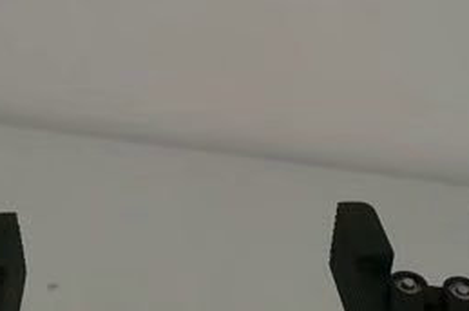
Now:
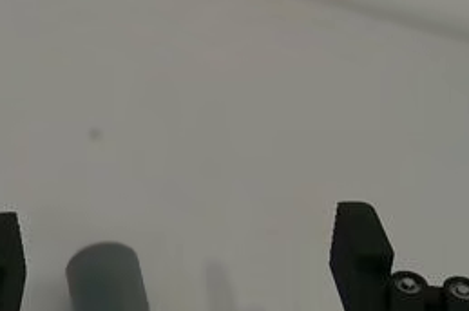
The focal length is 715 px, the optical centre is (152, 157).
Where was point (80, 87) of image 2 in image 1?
[40, 247]
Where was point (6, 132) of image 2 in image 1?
out of view
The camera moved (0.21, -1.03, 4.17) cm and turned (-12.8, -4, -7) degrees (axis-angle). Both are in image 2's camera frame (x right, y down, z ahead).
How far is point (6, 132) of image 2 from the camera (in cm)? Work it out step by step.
Match in image 1: out of view, so can't triangulate
Depth by eye ≈ 34.9 cm
